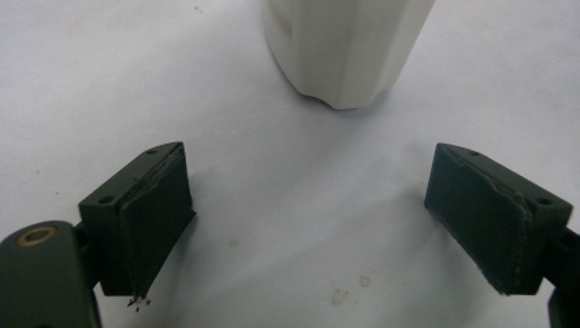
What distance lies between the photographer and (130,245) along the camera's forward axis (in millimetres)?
63

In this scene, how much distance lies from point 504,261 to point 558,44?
0.14 meters

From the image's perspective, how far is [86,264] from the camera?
0.06 metres

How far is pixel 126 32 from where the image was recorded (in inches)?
5.31

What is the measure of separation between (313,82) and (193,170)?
2.13 inches

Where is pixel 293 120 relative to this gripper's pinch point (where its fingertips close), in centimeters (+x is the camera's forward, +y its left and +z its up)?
(0.5, 0.9, 1.9)

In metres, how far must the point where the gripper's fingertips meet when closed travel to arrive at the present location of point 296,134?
0.02

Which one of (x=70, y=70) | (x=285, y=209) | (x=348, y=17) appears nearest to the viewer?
(x=348, y=17)

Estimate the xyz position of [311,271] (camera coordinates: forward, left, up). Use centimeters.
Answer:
(9.3, -0.7, -3.4)

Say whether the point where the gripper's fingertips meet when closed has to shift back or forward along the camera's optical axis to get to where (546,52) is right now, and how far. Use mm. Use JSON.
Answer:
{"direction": "forward", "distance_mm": 25}

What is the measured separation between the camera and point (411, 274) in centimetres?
9.4

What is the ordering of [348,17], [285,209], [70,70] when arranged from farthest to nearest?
[70,70] → [285,209] → [348,17]

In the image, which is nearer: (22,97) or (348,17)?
(348,17)

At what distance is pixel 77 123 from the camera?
0.373 ft

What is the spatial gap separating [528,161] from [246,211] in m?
0.11

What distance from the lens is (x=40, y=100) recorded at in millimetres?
118

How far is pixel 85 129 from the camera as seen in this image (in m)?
0.11

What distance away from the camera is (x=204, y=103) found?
0.391 ft

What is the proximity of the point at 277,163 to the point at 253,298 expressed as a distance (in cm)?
4.6

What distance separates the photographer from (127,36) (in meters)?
0.13

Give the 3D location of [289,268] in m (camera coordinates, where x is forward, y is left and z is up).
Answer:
(0.094, 0.000, -0.033)

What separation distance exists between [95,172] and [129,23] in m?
0.08

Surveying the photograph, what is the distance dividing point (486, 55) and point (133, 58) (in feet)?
0.52

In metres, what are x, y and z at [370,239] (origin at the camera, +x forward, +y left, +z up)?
(0.098, -0.026, -0.025)

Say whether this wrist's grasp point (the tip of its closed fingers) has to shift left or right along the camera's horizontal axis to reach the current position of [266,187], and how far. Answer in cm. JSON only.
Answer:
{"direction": "left", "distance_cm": 1.8}

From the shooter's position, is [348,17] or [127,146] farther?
[127,146]

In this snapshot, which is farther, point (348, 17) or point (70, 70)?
point (70, 70)
